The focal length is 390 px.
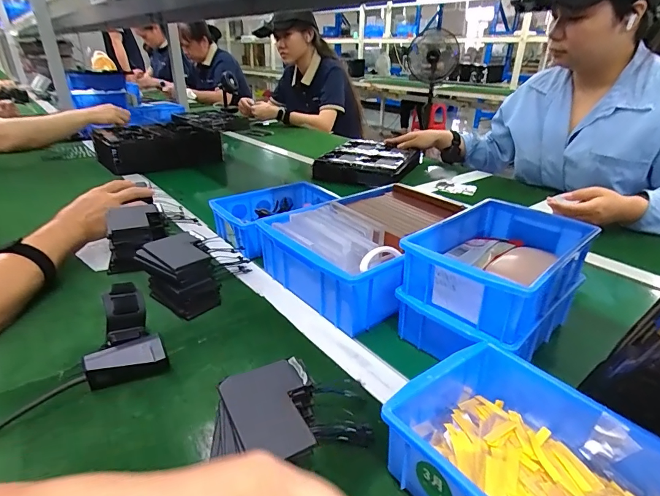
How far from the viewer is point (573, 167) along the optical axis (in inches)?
34.69

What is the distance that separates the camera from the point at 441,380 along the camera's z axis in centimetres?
31.2

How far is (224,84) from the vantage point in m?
2.058

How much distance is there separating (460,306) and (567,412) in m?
0.116

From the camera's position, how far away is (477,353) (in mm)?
331

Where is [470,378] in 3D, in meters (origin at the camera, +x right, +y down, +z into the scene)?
(0.120, 0.111, 0.336)

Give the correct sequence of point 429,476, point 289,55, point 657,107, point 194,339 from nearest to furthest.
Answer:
point 429,476, point 194,339, point 657,107, point 289,55

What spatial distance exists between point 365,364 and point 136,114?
5.199 ft

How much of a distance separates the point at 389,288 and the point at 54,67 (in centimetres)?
199.8

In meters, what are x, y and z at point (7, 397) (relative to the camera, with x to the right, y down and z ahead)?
(-0.292, 0.135, 0.357)

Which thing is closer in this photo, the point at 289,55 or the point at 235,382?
the point at 235,382

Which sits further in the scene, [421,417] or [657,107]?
[657,107]

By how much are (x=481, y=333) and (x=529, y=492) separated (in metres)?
0.129

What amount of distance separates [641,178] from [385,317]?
67.4 cm

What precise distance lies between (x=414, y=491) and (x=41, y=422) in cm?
31.6

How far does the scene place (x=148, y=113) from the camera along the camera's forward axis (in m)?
1.604

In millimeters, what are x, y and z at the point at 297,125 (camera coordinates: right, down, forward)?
(-139, -528, 1700)

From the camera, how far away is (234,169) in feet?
4.275

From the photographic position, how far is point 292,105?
1.938m

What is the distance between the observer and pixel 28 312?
0.471 meters

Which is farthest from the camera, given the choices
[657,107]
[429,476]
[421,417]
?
[657,107]

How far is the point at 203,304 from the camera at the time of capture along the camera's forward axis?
0.479 meters

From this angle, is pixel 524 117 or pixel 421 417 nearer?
pixel 421 417
